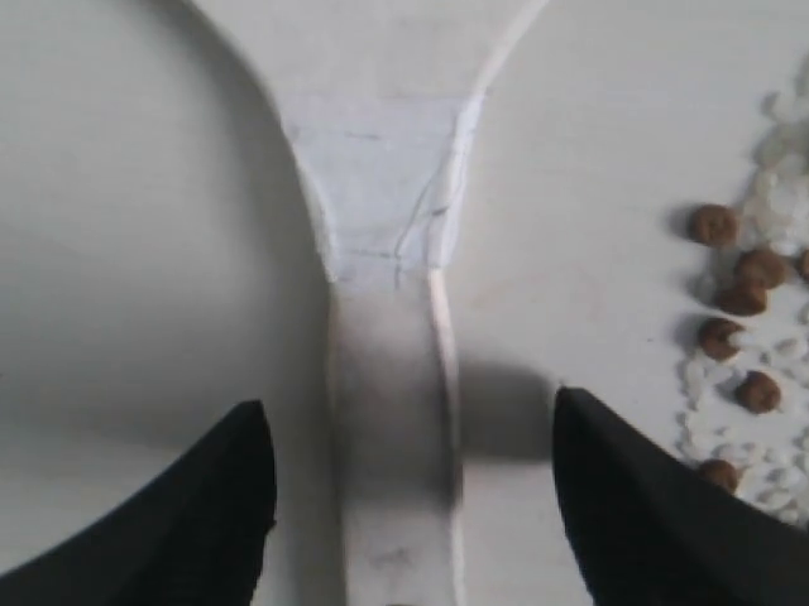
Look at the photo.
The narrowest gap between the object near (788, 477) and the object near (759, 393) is 0.6 inches.
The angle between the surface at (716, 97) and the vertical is 90°.
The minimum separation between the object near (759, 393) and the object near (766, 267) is 0.7 inches.
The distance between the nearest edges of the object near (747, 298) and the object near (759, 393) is 0.5 inches.
